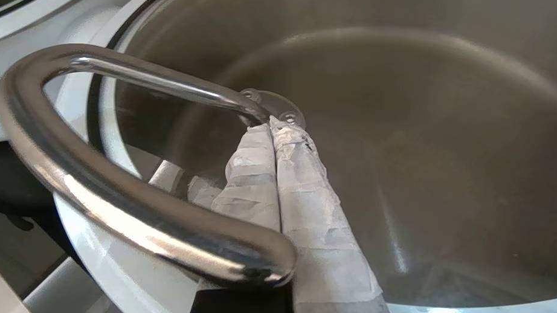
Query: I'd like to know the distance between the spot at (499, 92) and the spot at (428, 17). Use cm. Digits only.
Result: 7.8
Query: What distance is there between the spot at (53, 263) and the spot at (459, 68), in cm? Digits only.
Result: 34.1
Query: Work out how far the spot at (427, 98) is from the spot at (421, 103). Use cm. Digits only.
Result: 0.6
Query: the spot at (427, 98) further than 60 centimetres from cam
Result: No.
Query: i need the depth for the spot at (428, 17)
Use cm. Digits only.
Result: 31.0
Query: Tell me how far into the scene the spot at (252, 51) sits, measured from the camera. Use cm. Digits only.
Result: 31.2
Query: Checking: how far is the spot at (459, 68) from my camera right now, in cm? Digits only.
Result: 30.4
